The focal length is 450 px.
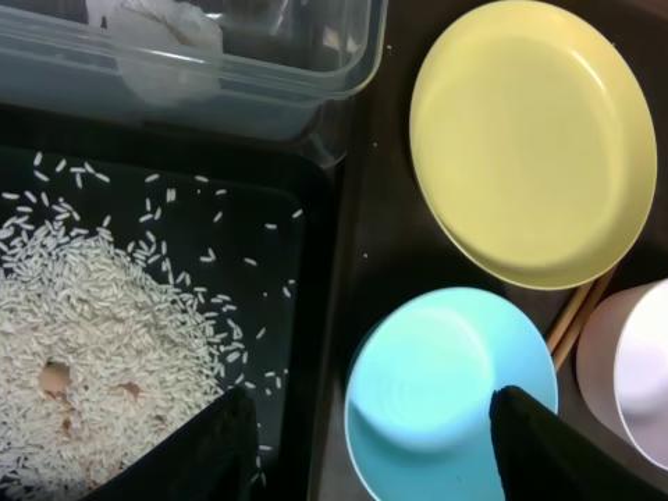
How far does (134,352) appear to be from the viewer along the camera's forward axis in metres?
0.227

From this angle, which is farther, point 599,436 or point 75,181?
point 599,436

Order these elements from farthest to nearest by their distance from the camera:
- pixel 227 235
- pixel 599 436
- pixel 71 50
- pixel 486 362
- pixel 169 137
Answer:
pixel 599 436 > pixel 486 362 > pixel 227 235 > pixel 169 137 > pixel 71 50

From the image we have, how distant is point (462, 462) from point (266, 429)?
11.3cm

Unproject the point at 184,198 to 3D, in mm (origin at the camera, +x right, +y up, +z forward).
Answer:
(-78, 27, 244)

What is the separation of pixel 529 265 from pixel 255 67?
0.211 m

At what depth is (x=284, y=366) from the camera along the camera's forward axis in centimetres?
25.1

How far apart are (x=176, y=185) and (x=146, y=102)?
1.67 inches

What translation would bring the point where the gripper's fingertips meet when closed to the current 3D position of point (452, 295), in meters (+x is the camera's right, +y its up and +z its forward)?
(0.056, 0.010, 0.141)

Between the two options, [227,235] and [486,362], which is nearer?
[227,235]

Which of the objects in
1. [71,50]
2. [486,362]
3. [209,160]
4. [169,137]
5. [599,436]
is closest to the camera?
[71,50]

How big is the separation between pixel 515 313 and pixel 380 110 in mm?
141

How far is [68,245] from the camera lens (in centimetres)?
23.0

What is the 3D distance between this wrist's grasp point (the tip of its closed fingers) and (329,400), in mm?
168

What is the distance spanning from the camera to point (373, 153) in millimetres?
269

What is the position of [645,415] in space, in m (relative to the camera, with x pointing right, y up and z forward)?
(0.213, -0.113, 0.290)

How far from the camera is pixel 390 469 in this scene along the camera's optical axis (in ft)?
0.789

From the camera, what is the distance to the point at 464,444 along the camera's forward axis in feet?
0.854

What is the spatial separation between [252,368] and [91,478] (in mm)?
89

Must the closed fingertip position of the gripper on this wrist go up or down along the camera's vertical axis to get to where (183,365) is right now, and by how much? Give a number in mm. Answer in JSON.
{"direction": "down", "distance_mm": 25}

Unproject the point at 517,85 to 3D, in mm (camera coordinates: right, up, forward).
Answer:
(122, 110, 290)

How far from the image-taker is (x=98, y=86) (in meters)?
0.208

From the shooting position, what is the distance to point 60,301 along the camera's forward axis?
0.745ft

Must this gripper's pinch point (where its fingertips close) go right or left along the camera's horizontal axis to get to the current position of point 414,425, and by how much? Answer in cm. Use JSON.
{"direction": "right", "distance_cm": 4.0}

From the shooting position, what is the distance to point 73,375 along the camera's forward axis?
22.3cm

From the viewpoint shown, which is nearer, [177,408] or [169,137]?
[169,137]

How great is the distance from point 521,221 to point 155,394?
0.772 feet
